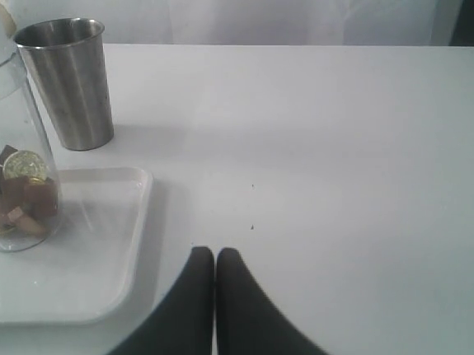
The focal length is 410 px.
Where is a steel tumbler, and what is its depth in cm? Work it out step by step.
Position in the image: (70, 81)
Opposite edges: (57, 18), (69, 149)
Apparent span = sqrt((69 - 57)^2 + (149 - 18)^2) = 132 px
Actual span: about 14.3 cm
Depth = focal length * actual span / apparent span = 410 * 14.3 / 132 = 44.4 cm
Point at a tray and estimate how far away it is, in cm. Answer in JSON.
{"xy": [103, 271], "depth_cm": 32.4}
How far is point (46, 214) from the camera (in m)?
0.346
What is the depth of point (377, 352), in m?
0.257
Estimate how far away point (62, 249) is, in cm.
34.6
